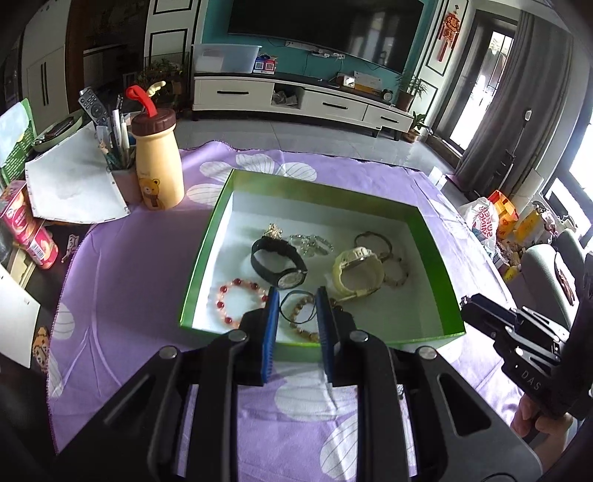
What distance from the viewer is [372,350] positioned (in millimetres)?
70

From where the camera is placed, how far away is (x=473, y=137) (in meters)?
1.695

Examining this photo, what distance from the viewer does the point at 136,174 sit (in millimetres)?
259

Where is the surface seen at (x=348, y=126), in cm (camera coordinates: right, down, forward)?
(49.3, -101.5, 193.7)

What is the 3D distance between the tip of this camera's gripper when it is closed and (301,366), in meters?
0.122

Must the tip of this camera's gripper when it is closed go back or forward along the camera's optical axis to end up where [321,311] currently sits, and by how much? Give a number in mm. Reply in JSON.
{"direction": "back", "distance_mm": 31}

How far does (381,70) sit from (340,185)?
211.7 centimetres

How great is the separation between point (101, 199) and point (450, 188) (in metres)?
2.298

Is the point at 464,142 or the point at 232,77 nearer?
the point at 232,77

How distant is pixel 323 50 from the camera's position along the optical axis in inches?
58.66

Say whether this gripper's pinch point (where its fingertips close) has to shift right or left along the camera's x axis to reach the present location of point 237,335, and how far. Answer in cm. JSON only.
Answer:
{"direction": "left", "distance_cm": 2.3}

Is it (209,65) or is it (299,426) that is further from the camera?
(209,65)

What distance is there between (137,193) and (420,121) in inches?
110.31

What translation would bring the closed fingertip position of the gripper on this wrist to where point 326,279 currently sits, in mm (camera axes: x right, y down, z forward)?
(38, 22, 151)

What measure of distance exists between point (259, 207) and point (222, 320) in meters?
0.167

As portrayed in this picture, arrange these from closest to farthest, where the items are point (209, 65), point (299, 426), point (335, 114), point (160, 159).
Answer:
1. point (299, 426)
2. point (160, 159)
3. point (209, 65)
4. point (335, 114)

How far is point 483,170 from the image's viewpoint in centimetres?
162.8

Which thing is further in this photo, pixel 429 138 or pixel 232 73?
pixel 429 138

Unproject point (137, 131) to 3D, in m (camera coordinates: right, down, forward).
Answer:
(-0.197, -0.128, 0.211)

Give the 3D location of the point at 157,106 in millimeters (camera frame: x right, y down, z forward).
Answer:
(-927, -854, 1134)

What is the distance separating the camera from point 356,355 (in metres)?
0.073

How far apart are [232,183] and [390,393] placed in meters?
0.284

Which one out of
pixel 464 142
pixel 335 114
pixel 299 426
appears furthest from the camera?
pixel 464 142

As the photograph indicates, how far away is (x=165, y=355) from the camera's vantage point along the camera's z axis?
0.209 ft

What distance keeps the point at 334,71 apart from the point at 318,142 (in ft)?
2.700

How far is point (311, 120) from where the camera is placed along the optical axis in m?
1.811

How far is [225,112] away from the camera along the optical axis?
1574 millimetres
